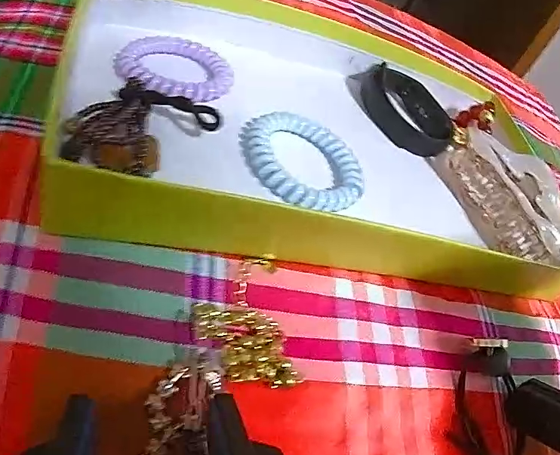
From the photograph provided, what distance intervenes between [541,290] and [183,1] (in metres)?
0.248

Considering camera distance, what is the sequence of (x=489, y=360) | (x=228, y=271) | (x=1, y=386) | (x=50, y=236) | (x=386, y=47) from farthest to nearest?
1. (x=386, y=47)
2. (x=489, y=360)
3. (x=228, y=271)
4. (x=50, y=236)
5. (x=1, y=386)

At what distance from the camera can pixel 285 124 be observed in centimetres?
21.7

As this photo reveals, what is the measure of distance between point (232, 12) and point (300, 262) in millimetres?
150

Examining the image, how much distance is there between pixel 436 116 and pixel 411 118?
18 mm

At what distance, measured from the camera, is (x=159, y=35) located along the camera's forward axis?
219 millimetres

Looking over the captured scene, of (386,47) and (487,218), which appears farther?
(386,47)

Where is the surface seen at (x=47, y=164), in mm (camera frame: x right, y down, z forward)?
(-63, -19, 116)

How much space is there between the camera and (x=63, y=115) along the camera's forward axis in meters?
0.162

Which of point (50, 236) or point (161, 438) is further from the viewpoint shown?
point (50, 236)

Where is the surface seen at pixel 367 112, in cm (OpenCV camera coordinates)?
(5.3, -6.7, 26.3)

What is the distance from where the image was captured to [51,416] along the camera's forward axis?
0.353ft

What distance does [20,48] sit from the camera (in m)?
0.189

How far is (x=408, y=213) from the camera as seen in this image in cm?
22.3

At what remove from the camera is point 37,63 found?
0.187 metres

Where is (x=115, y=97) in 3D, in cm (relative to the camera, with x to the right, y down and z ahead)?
(-6.7, -5.7, 18.4)

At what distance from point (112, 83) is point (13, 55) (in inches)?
2.14

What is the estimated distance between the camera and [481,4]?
72.31 inches

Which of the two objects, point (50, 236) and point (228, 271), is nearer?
point (50, 236)

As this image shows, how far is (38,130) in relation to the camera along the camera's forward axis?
6.41 inches

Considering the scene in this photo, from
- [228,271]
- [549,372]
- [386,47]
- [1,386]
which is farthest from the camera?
[386,47]

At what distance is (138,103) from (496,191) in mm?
184

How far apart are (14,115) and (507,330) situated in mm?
248
